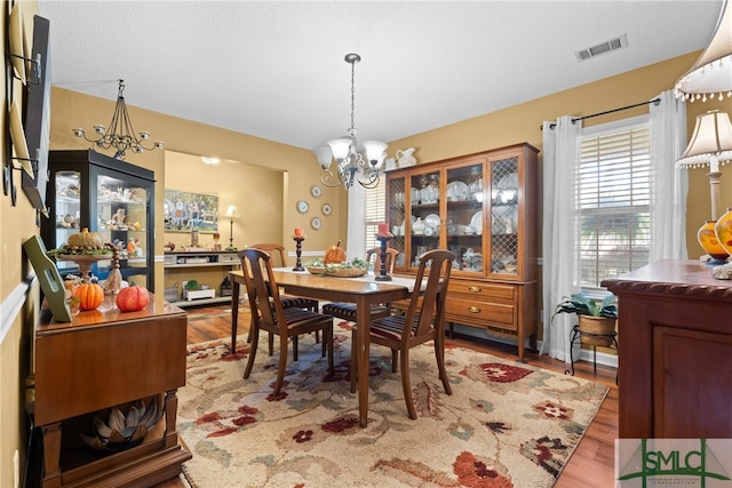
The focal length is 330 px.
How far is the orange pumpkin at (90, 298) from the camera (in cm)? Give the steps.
Edge pixels: (72, 296), (104, 296)
Physical size ≈ 13.6 cm
Apparent size = 104 - 72 = 32 px
Distance from the camera = focal length * physical size / apparent size = 330 * 13.6 / 32 = 140.2 cm
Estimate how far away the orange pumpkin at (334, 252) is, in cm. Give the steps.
Edge pixels: (338, 240), (338, 264)
Physical size ≈ 21.2 cm
Apparent size = 264 - 240 = 24 px
Distance from the camera = focal length * physical size / apparent size = 330 * 21.2 / 24 = 291.5 cm
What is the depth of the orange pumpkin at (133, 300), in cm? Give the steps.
Edge pixels: (115, 299), (150, 299)
Physical size ≈ 14.6 cm
Apparent size = 150 - 115 = 35 px
Distance from the camera = focal length * physical size / apparent size = 330 * 14.6 / 35 = 137.7 cm
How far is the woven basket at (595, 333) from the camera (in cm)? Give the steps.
Edge pixels: (578, 331), (616, 331)
Physical size ≈ 28.6 cm
Apparent size = 616 - 578 = 38 px
Distance from the camera = focal length * physical size / apparent size = 330 * 28.6 / 38 = 248.4 cm
